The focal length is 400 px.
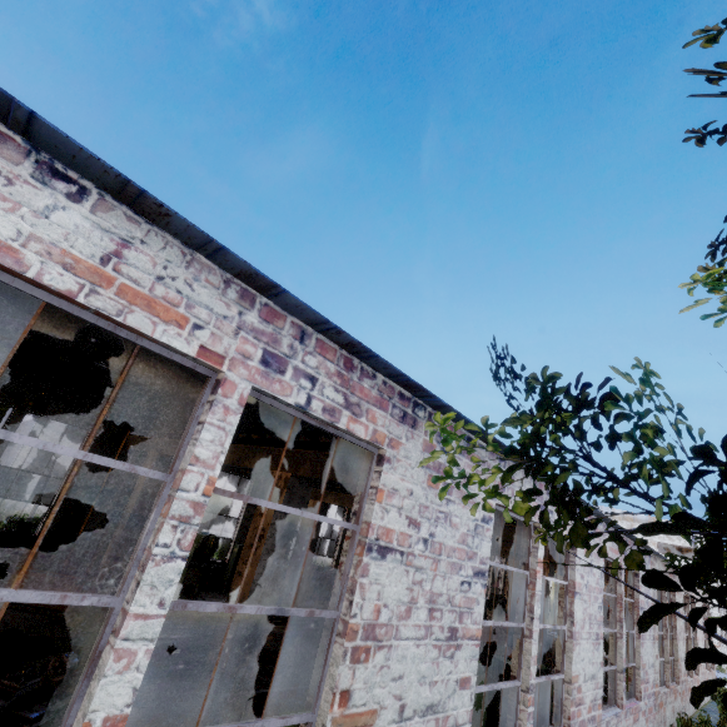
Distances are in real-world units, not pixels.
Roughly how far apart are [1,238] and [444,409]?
13.7 feet

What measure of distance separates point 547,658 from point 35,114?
24168mm

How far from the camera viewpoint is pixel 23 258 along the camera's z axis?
2.24 m

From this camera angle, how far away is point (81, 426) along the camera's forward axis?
12559mm

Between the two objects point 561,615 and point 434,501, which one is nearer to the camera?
point 434,501

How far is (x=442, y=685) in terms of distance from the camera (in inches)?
179

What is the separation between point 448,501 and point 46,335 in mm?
5129

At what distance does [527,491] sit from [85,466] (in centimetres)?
1390

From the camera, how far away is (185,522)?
2.72 m

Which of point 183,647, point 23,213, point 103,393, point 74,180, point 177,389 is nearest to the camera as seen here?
point 23,213

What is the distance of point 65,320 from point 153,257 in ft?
6.29

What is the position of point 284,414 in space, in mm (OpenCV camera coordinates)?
(-1087, 715, 5545)

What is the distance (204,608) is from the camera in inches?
113

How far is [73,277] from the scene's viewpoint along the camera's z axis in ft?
7.86

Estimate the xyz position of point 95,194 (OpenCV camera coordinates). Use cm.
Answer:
(-168, -106, 252)

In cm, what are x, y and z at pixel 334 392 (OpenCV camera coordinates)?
(-27, 28, 380)

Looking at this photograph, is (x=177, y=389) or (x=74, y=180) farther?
(x=177, y=389)

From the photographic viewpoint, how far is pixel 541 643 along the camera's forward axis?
44.0 feet

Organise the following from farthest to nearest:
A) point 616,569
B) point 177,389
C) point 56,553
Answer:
point 56,553
point 177,389
point 616,569

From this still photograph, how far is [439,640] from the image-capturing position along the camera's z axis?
4.59m

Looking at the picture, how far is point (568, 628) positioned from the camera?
7.62 metres

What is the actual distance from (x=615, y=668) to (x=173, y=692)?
982 centimetres

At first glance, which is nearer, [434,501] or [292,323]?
[292,323]
